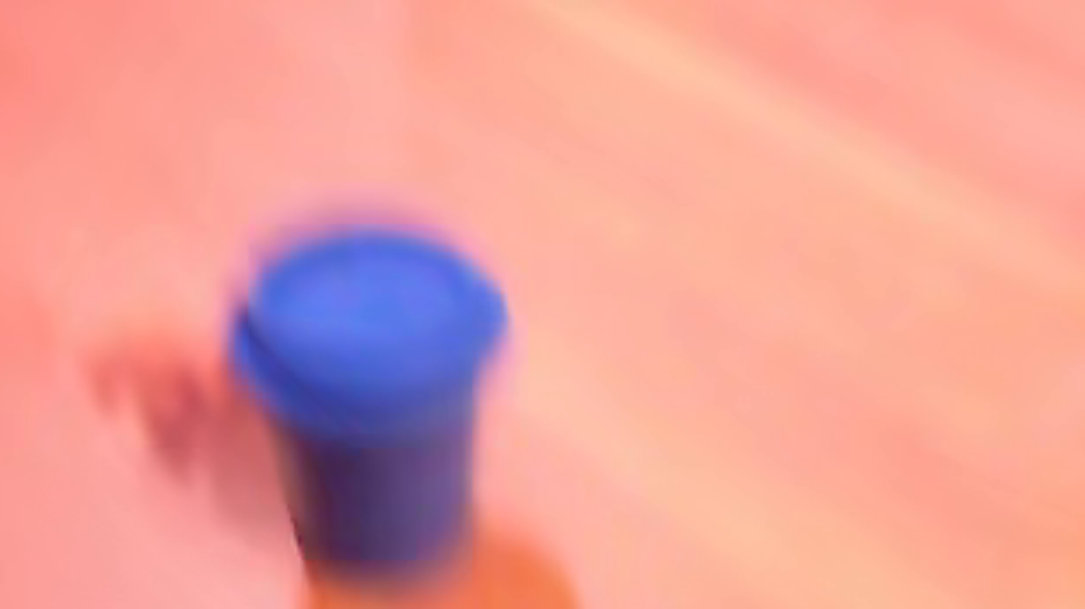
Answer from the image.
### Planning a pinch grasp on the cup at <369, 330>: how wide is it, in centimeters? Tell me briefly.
Around 3.0 cm, I'd say.

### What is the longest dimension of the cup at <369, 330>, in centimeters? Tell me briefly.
4.6 cm.

